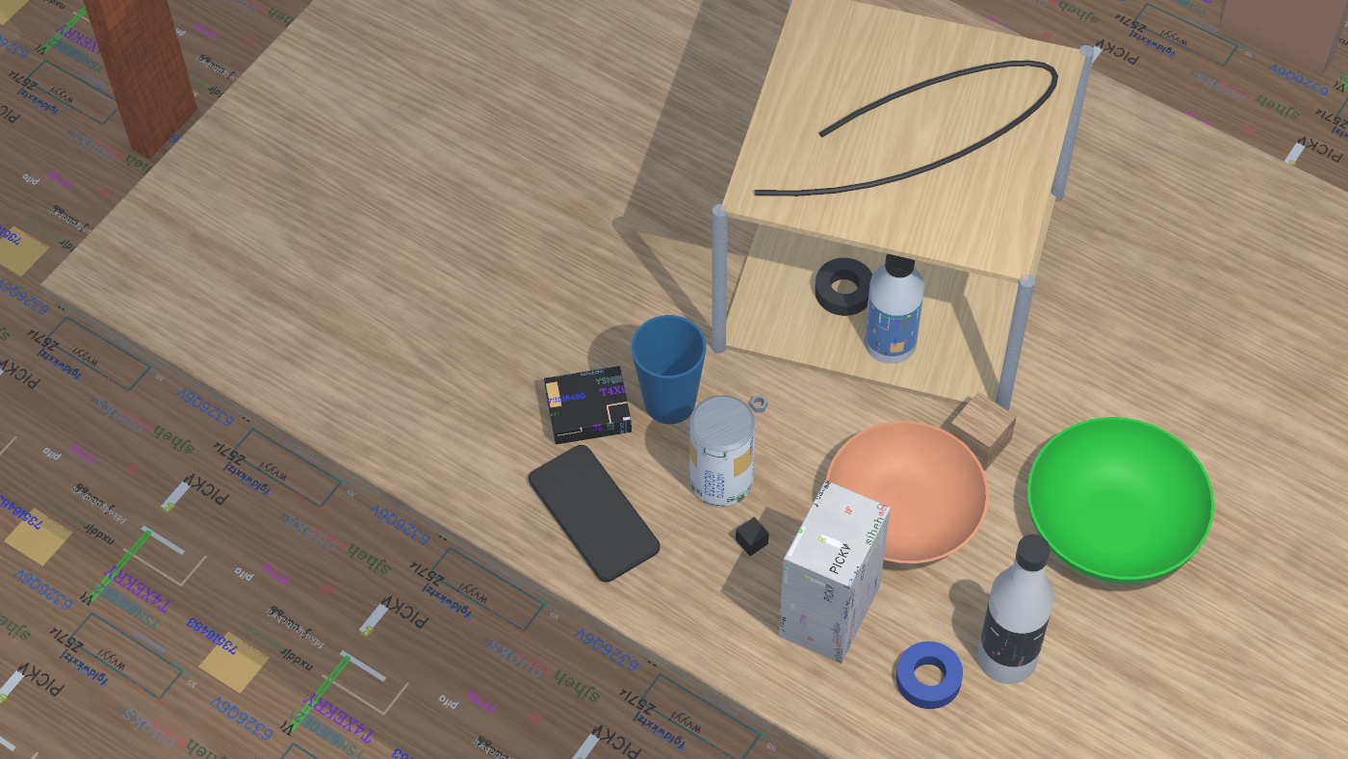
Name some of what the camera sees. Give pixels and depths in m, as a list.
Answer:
- cube [752, 536]: 2.488 m
- bottle [894, 310]: 2.527 m

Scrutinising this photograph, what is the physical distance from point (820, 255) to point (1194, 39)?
1.405 m

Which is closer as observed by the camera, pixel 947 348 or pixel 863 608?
pixel 863 608

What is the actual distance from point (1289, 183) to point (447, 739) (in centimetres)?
131.5

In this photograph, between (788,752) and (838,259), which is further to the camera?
(788,752)

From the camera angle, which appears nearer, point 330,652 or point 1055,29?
point 330,652

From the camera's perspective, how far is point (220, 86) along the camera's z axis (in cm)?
383.2

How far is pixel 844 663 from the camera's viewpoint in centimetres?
243.8

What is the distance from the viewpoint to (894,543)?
98.58 inches

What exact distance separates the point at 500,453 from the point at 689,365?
0.221m

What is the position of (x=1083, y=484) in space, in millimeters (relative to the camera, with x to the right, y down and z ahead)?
(427, 110, 2537)

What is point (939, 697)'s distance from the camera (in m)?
2.397

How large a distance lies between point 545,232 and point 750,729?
857mm

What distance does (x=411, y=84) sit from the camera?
2834 millimetres

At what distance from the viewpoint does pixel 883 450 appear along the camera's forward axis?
2547 millimetres

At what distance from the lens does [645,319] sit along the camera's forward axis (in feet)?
8.721

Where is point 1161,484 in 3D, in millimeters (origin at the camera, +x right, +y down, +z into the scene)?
(506, 108, 2527)

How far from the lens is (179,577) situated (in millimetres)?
3374
